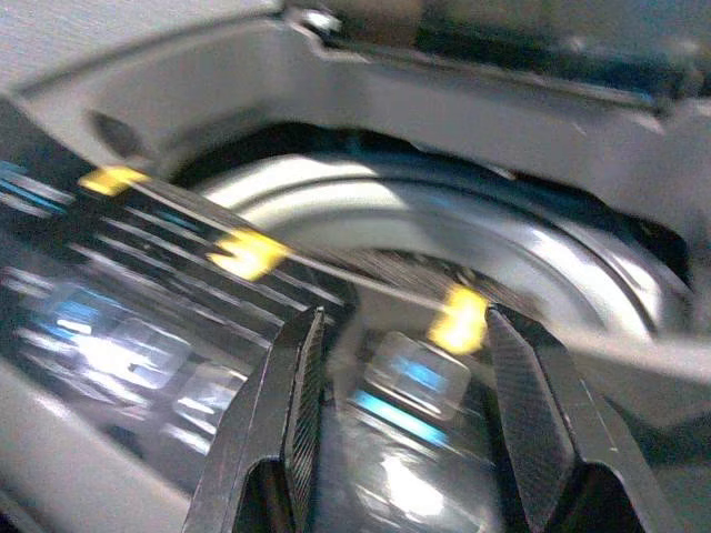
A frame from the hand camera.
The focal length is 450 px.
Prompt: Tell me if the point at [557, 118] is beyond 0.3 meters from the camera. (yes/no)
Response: yes

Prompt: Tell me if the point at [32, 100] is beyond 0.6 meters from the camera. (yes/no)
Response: no

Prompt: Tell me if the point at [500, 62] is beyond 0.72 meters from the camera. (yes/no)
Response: no

